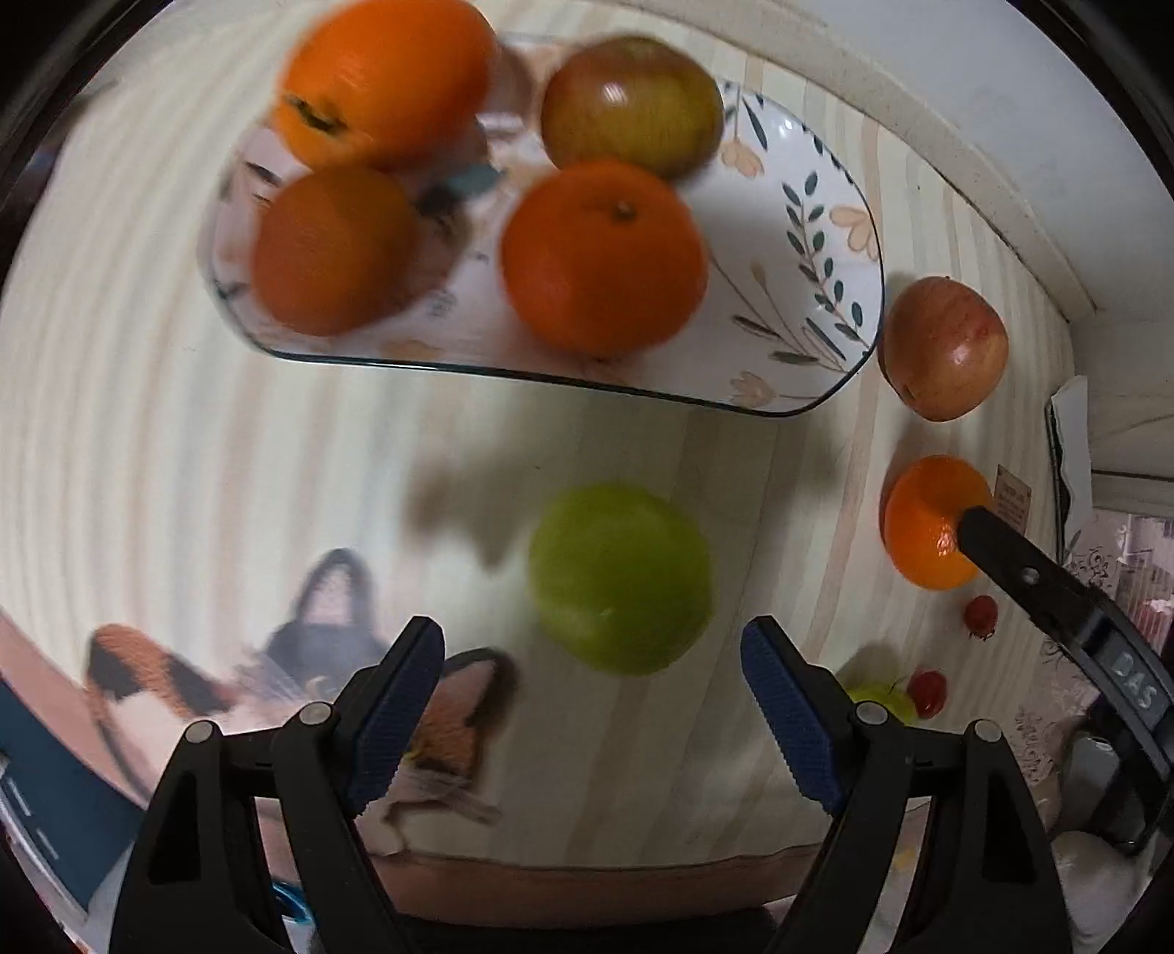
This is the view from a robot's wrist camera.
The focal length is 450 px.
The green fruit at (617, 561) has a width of 52 mm.
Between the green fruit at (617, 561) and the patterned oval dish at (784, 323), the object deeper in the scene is the patterned oval dish.
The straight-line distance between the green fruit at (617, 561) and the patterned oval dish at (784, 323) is 120 mm.
